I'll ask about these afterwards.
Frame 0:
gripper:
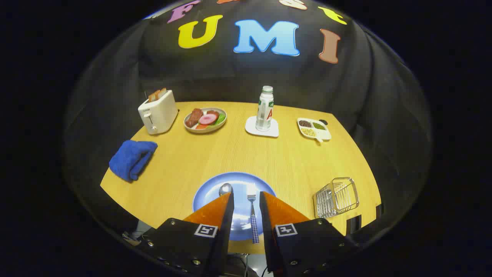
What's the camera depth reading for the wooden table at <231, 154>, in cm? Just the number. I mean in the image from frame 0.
40
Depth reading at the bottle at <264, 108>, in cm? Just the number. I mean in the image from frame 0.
45
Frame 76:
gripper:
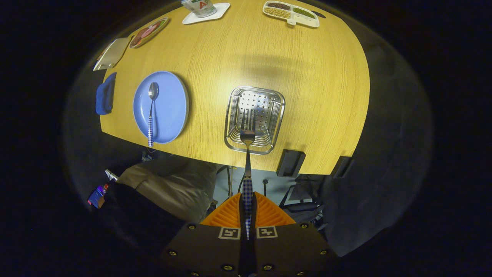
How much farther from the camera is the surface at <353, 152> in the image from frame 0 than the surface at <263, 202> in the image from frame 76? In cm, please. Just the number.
33
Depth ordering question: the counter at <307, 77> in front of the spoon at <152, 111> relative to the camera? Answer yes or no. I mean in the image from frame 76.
Yes
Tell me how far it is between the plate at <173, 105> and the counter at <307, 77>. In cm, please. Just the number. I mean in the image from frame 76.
33
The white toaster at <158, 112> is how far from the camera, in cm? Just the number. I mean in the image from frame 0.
39
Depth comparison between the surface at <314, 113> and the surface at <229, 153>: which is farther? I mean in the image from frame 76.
surface at <229, 153>
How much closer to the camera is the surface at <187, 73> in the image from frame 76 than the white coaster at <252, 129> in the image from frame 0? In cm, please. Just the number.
27
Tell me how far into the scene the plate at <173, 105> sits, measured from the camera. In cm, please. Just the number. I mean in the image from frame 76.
26
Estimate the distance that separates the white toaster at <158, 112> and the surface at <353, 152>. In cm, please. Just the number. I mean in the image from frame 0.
88
